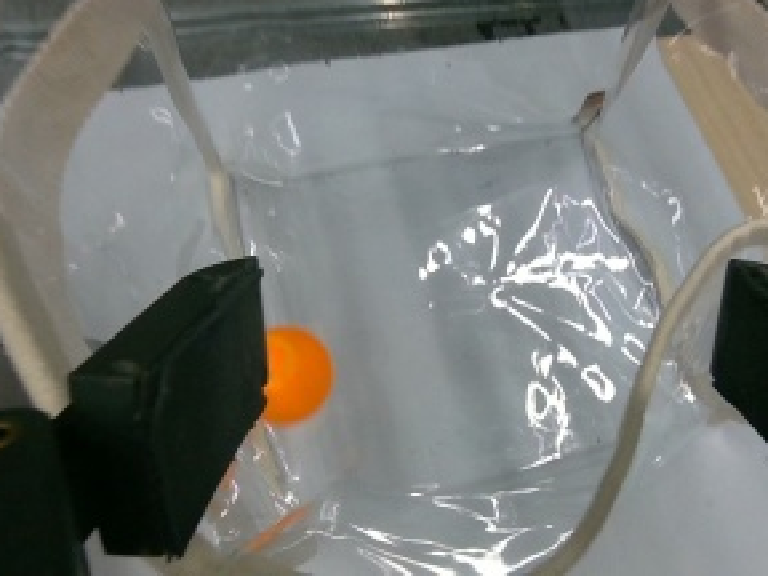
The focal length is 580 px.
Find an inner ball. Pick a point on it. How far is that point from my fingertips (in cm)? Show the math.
Where the fingertips would meet: at (487, 289), depth ≈ 11.2 cm
Inner ball: at (297, 374), depth ≈ 27.3 cm
Forward = object depth − fingertip depth = 27.3 − 11.2 = 16.1 cm
Right of the fingertips ≈ -7.7 cm
Down from the fingertips ≈ 5.0 cm
Total distance = √(forward² + right² + down²) = √(16.1² + (-7.7)² + 5.0²) = 18.5 cm
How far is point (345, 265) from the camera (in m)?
0.329
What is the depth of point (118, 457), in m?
0.064
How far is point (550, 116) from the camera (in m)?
0.392
